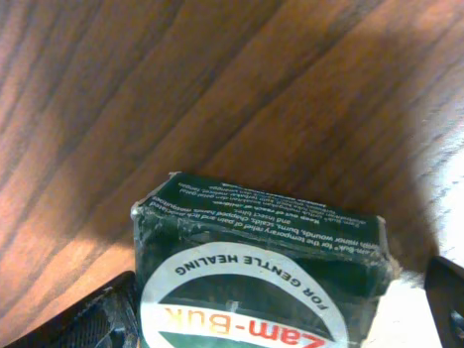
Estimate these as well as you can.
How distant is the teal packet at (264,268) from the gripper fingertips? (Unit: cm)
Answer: 2.4 centimetres
